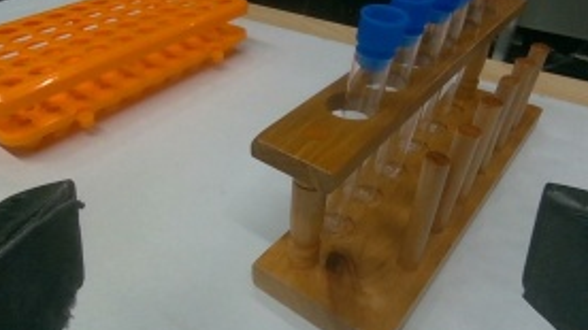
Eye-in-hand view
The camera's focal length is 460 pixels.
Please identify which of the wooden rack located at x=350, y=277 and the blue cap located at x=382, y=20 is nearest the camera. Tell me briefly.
The blue cap, it seems.
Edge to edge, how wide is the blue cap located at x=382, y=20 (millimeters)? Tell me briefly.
That'd be about 16 millimetres.
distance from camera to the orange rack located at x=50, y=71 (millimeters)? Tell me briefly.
It's roughly 303 millimetres from the lens.
